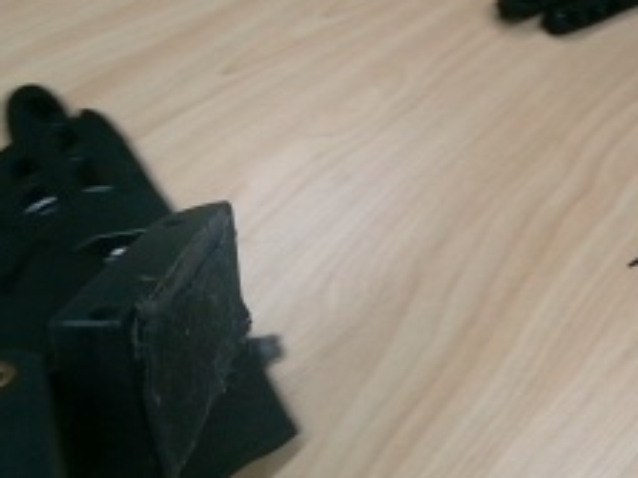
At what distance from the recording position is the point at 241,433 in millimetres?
249

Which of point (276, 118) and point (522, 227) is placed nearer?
point (522, 227)

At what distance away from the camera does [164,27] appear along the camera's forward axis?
1.228ft

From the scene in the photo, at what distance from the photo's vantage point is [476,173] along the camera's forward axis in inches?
13.05

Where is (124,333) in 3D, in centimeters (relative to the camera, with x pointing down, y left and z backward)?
(1.1, 2.1, -7.3)

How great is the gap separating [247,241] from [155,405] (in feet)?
0.76

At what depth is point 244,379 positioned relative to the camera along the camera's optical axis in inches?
10.28

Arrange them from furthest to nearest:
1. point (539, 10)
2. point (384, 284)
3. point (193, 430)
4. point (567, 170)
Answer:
point (539, 10) > point (567, 170) > point (384, 284) > point (193, 430)

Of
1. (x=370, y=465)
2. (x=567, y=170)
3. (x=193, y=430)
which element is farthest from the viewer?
(x=567, y=170)

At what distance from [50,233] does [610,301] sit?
26.5cm

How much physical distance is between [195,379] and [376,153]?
259 millimetres

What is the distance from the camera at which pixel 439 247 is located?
308 millimetres

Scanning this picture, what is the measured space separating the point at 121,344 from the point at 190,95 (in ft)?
0.96

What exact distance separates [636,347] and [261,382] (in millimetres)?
179

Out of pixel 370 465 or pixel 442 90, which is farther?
pixel 442 90

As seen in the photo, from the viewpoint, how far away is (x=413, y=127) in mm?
345

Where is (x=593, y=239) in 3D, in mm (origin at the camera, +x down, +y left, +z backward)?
(0, -146, -313)

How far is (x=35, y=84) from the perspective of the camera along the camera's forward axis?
1.147 ft

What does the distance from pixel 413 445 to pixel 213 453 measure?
0.269 ft

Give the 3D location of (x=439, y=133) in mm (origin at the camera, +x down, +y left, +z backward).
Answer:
(-59, -68, -344)

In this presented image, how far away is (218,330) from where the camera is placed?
9.9 centimetres

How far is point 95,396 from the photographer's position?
0.248 feet
